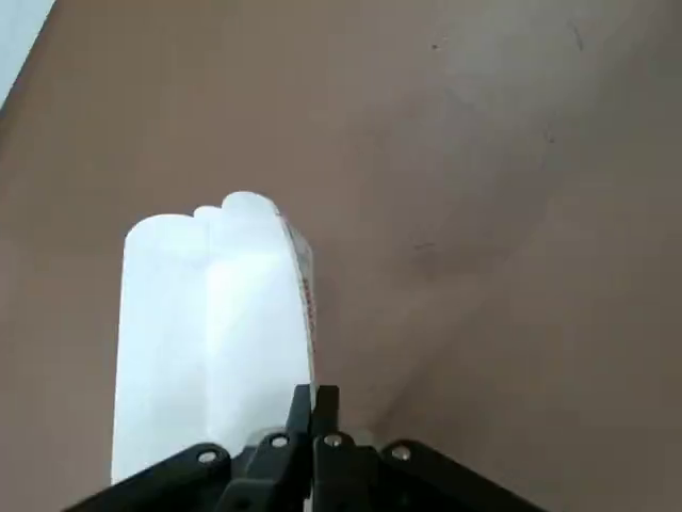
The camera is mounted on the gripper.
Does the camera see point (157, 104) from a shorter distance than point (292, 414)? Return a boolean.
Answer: false
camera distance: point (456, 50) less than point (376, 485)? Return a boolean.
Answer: false
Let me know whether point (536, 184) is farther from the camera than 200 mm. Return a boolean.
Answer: true
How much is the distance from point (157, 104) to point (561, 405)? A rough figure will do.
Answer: 421 mm
